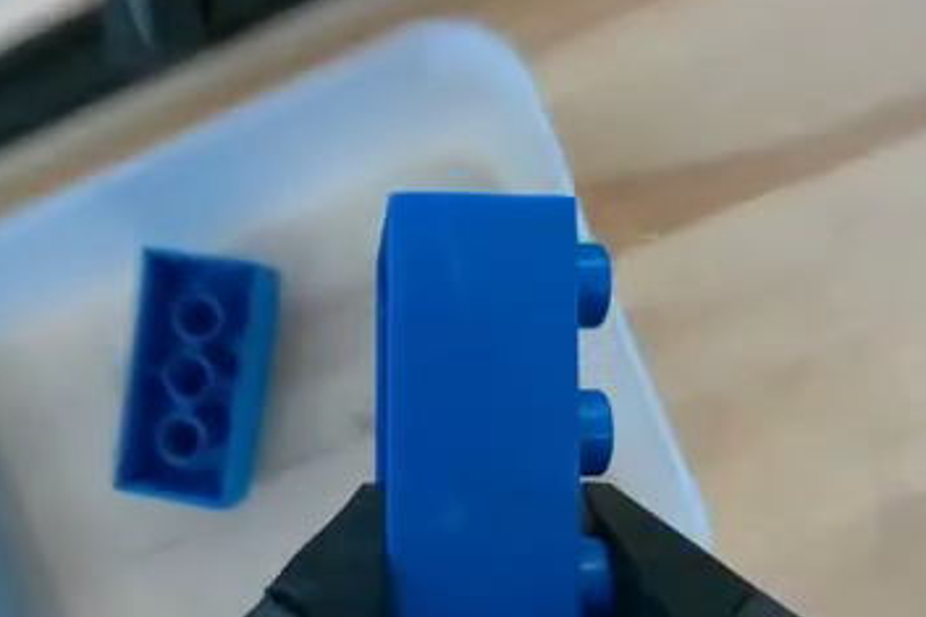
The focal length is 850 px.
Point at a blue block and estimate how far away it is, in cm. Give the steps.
Position in the image: (481, 481)
Edges: (386, 519), (581, 519)
Apparent span = 581 − 386 = 195 px
Actual span ≈ 1.9 cm
Distance = focal length × actual span / apparent span = 850 × 1.9 / 195 = 8.3 cm
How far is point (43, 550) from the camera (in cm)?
25.1
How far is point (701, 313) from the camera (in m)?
0.226
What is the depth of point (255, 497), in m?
0.243
